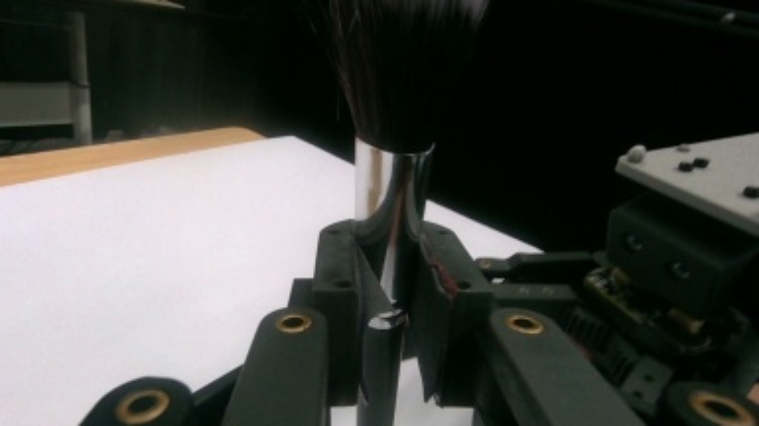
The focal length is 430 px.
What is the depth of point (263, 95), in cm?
149.0
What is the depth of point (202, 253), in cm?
33.7
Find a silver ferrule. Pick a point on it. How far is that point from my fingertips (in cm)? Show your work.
Where the fingertips would meet: at (381, 261), depth ≈ 11.2 cm
Silver ferrule: at (391, 172), depth ≈ 8.2 cm
Ahead = object depth − fingertip depth = 8.2 − 11.2 = -3.0 cm
Right of the fingertips ≈ -0.1 cm
Down from the fingertips ≈ -1.9 cm
Straight-line distance = √(ahead² + right² + down²) = √((-3.0)² + (-0.1)² + (-1.9)²) = 3.6 cm
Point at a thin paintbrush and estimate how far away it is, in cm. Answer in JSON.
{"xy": [401, 42], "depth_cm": 6.8}
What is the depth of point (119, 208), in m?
0.36
